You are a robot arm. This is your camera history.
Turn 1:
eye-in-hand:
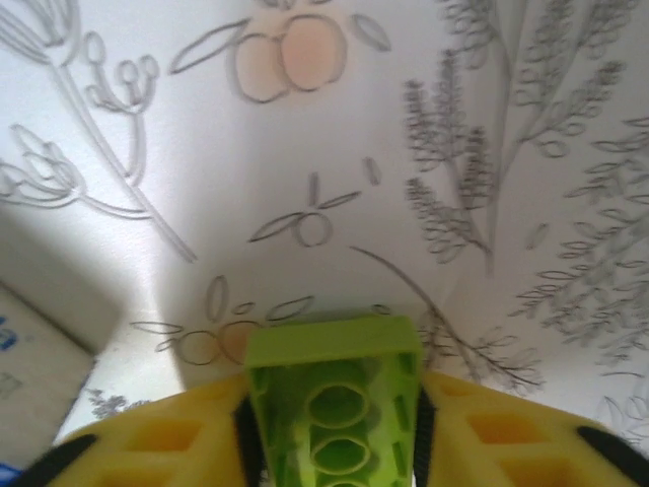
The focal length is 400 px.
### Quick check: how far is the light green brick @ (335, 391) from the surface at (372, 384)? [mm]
8 mm

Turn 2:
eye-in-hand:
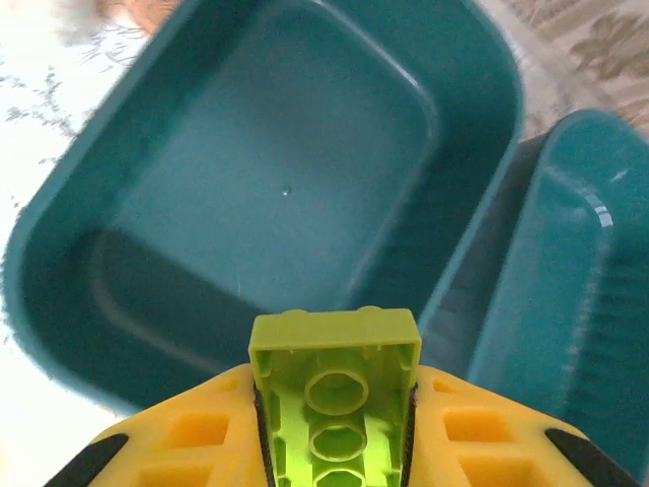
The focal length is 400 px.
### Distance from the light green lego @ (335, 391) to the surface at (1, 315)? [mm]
188 mm

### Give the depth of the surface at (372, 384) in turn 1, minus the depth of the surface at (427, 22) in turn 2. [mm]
-134 mm

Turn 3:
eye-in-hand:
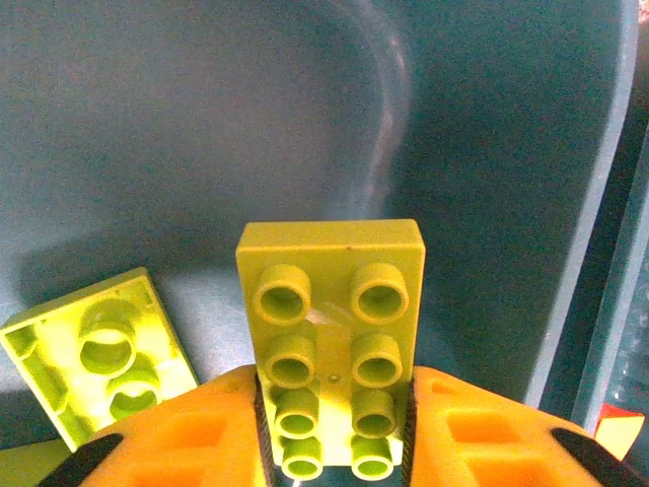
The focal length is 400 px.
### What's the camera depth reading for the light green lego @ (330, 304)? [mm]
74 mm

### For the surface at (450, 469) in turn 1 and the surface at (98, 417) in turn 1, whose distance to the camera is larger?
The surface at (98, 417) in turn 1

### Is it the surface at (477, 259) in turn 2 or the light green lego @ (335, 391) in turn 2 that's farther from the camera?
The surface at (477, 259) in turn 2

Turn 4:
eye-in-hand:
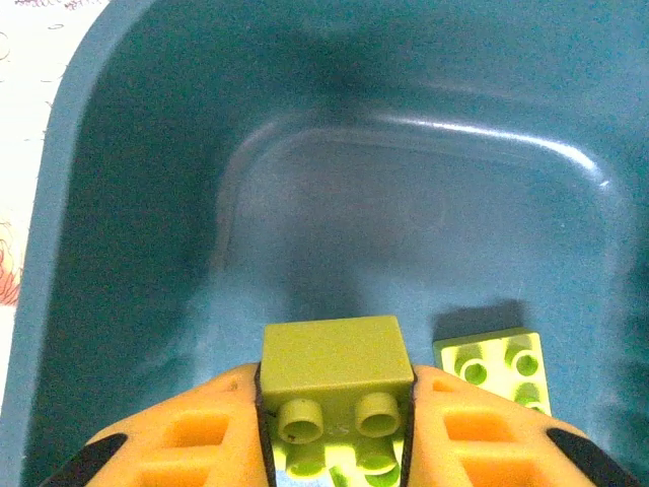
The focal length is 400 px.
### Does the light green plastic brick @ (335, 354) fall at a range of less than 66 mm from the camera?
No

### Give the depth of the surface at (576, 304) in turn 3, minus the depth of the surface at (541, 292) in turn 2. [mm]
-192 mm

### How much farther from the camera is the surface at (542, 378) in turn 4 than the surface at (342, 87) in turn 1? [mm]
59 mm

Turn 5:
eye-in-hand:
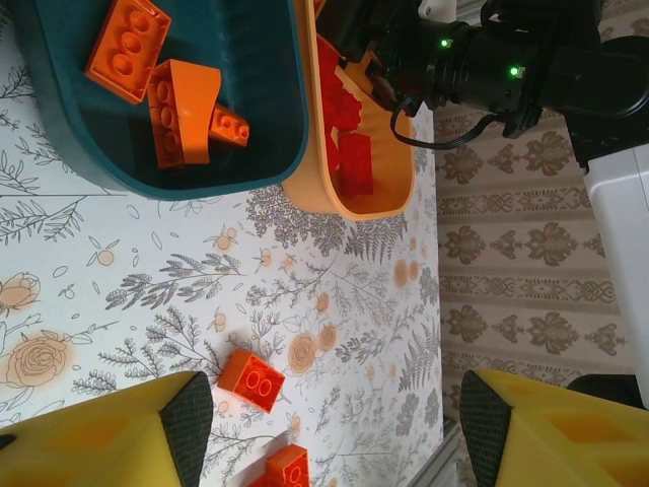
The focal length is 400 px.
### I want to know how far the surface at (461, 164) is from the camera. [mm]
690 mm

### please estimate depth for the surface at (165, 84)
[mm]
247 mm

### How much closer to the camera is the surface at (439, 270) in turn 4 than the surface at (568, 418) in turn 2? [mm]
165 mm

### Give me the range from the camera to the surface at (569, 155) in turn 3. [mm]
87 mm

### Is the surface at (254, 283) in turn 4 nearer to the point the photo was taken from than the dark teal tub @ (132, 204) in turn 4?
No

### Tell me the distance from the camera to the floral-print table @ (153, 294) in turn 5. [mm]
265 mm

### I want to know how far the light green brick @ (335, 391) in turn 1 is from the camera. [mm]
79 mm

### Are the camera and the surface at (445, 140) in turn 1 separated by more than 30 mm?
Yes

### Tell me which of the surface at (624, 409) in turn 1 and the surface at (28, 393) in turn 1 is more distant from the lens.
The surface at (624, 409) in turn 1

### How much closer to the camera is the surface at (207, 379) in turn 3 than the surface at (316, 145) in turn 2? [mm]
114 mm

